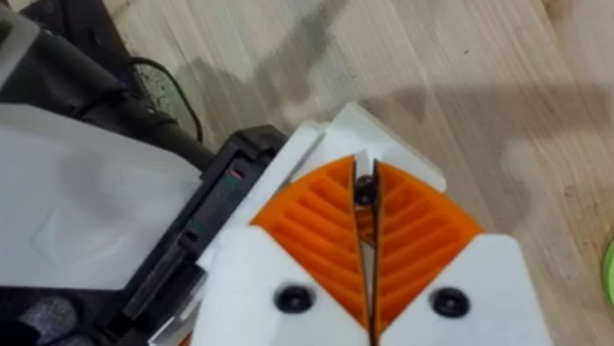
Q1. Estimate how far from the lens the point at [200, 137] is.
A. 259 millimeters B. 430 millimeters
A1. B

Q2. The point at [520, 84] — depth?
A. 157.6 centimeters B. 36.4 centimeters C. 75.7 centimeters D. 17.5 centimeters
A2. B

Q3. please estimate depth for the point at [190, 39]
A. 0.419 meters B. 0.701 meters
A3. A

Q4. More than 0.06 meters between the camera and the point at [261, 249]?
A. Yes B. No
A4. A

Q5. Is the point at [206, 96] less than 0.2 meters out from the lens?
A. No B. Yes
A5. A

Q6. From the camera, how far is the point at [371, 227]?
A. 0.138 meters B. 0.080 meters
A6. A

